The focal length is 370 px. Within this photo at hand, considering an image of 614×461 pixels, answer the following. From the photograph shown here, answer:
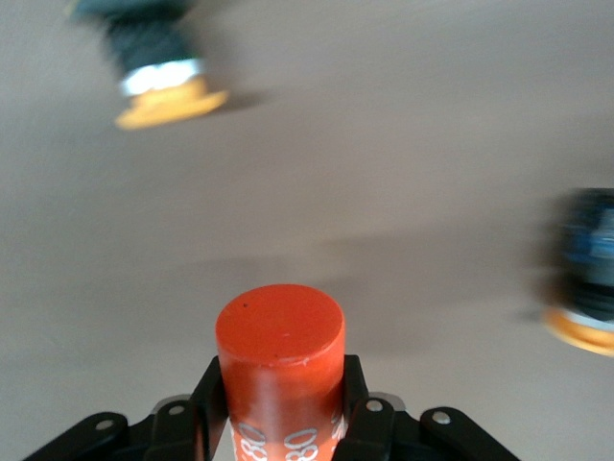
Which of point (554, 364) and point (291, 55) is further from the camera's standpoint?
point (554, 364)

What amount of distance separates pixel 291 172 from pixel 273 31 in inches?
2.31

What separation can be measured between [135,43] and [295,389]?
0.128 meters

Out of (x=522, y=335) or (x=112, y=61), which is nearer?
(x=112, y=61)

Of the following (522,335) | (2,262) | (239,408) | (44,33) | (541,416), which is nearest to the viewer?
(239,408)

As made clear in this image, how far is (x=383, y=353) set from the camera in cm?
22.6

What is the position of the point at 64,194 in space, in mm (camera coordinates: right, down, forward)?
(-119, -19, 178)

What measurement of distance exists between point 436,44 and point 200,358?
20.8 cm

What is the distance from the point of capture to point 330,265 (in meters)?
0.197

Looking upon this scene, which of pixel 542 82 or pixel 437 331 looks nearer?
pixel 542 82

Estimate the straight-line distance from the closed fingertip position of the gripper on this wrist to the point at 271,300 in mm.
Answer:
47

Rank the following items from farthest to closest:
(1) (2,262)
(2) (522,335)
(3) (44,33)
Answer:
(2) (522,335) → (1) (2,262) → (3) (44,33)

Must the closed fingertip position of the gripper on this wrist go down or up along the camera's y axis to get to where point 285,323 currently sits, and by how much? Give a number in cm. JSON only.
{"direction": "up", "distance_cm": 3.2}

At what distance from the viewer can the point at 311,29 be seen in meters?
0.147

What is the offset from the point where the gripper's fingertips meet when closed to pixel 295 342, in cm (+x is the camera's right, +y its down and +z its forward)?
(0.6, -2.8, -4.6)

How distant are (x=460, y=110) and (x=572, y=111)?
49 millimetres

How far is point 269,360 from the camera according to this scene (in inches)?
4.46

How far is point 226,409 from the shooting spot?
146 mm

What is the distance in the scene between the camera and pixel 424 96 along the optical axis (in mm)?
158

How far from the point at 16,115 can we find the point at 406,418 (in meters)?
0.198

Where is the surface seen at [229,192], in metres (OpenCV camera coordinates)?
(-0.038, -0.020, 0.178)

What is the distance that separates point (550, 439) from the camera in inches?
10.39

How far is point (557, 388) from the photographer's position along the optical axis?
0.789 feet

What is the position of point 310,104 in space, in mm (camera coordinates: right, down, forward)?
(0, -56, 160)

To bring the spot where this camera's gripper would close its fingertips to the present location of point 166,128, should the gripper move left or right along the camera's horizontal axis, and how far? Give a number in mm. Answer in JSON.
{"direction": "left", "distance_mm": 54}

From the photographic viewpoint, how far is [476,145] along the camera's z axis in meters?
0.168
